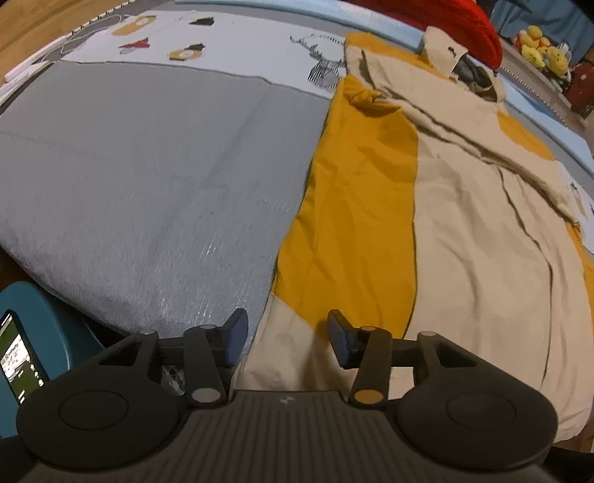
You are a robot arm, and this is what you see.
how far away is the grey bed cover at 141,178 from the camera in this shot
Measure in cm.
about 23.0 centimetres
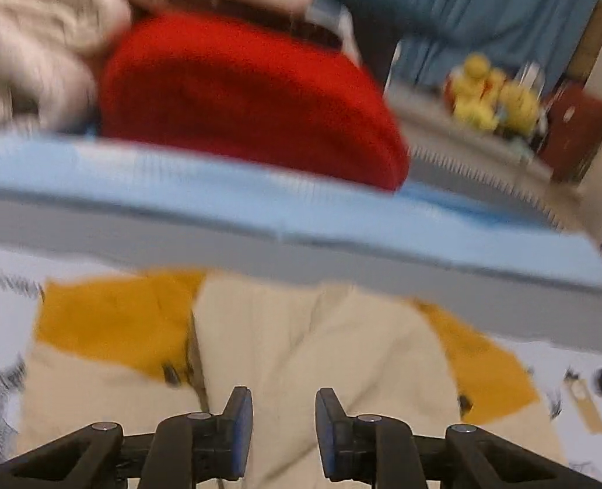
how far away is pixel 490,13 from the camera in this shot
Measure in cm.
about 163.8 centimetres
